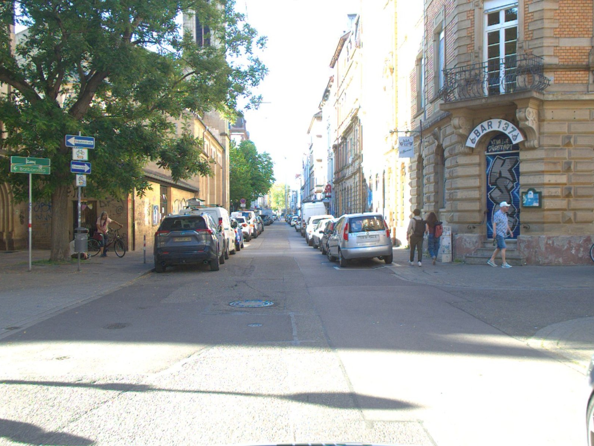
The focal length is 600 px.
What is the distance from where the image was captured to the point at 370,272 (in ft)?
54.7

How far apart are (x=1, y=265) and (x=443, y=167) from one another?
596 inches

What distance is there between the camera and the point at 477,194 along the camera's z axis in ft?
60.2

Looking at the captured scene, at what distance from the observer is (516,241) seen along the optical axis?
58.1 feet

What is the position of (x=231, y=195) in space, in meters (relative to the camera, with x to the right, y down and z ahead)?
(-8.32, -3.32, 76.08)

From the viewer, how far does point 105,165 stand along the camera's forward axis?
17965 mm

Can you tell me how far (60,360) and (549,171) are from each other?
14.6m

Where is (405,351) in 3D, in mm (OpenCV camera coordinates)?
(1244, 1393, 6856)

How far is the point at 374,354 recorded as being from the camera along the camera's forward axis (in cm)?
661

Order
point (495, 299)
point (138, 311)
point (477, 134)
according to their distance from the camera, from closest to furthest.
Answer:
point (138, 311)
point (495, 299)
point (477, 134)

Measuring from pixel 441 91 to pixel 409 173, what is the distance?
6.59 metres

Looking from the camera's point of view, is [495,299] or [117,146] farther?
[117,146]

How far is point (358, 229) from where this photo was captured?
18926 mm

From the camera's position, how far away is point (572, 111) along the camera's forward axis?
1693 cm

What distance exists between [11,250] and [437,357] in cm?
2223

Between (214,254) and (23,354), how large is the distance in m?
10.5

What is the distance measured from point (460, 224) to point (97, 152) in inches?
441

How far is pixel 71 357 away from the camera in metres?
6.57

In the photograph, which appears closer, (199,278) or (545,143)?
(199,278)

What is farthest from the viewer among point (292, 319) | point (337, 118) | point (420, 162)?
point (337, 118)

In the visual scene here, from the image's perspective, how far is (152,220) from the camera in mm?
30804

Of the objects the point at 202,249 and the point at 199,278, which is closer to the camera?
the point at 199,278

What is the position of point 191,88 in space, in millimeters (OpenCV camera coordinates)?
(-4238, -5125, 23884)
